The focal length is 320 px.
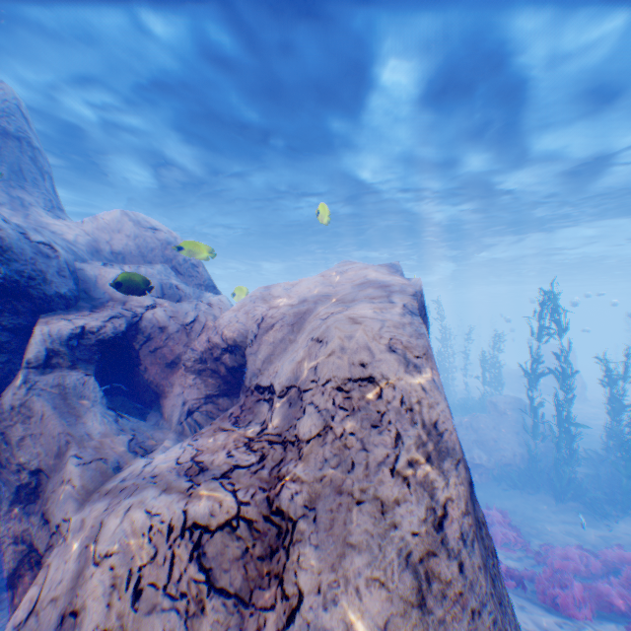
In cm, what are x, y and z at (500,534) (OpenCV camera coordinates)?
(604, 716, 1030)

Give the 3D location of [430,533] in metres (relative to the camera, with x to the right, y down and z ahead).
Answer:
(0.82, 1.56, 2.25)

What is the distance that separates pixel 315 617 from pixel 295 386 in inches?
74.1

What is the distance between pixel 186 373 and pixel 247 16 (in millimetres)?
8049

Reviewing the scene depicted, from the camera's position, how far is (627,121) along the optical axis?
34.9 feet

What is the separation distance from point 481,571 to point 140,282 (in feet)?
17.7

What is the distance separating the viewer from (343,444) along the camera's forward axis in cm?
277

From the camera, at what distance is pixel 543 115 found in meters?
10.4

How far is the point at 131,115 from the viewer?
10695 millimetres

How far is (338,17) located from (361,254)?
78.0 feet

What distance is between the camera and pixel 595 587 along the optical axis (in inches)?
291

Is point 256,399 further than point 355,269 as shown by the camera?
No

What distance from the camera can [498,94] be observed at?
9469mm

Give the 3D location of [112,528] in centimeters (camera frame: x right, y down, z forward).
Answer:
(-169, 178, 262)

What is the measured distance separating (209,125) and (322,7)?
5733 mm

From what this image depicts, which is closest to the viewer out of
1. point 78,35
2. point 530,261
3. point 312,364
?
point 312,364

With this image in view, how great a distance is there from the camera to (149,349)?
5.16 m

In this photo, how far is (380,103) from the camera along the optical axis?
991cm

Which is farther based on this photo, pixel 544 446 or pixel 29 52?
pixel 544 446

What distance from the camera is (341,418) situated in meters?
2.91

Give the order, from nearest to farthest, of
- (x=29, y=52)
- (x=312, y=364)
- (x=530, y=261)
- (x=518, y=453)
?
(x=312, y=364) → (x=29, y=52) → (x=518, y=453) → (x=530, y=261)

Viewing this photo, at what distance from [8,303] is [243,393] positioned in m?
3.39
